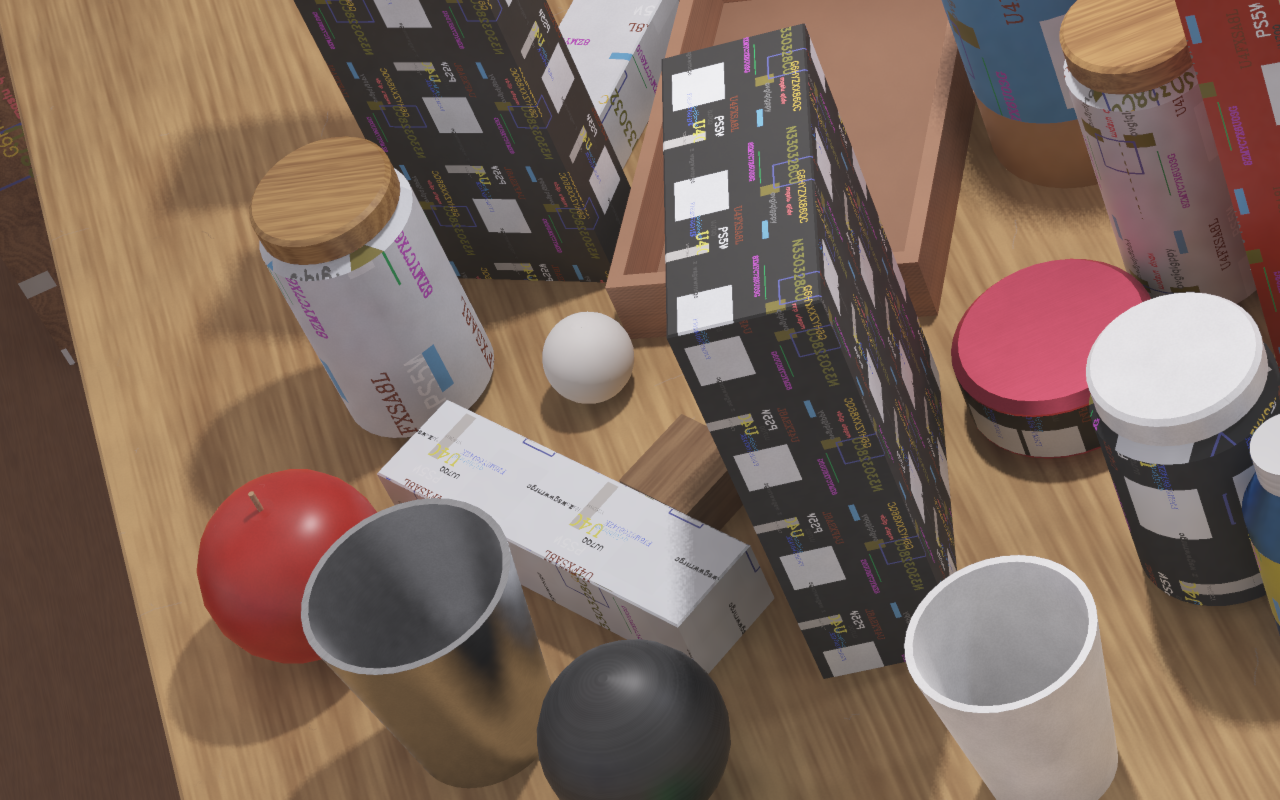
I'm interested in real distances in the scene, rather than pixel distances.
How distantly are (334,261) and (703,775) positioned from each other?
290 millimetres

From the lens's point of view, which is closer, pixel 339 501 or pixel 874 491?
pixel 874 491

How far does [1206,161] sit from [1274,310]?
0.076 meters

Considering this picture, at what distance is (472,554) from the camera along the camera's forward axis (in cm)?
141.1

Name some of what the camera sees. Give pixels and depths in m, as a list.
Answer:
- jar (1185, 438): 1.289 m
- block (686, 474): 1.466 m

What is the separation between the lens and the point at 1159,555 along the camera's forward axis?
134.7cm

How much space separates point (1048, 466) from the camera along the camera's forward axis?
4.715ft

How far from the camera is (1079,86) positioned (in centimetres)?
139.0

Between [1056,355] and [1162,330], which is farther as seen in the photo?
[1056,355]

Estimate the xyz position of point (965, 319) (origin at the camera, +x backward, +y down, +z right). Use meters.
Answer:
(-1.457, -0.033, 0.134)

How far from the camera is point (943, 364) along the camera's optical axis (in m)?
1.493

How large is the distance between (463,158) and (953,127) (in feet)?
0.707

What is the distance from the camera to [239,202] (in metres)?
1.712

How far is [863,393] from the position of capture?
1.290 m

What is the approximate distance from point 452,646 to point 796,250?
0.687 ft

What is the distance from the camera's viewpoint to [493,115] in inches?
60.05

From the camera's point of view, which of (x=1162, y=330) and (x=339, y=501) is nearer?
(x=1162, y=330)

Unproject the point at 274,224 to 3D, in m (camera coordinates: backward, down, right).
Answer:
(-1.489, -0.074, -0.153)
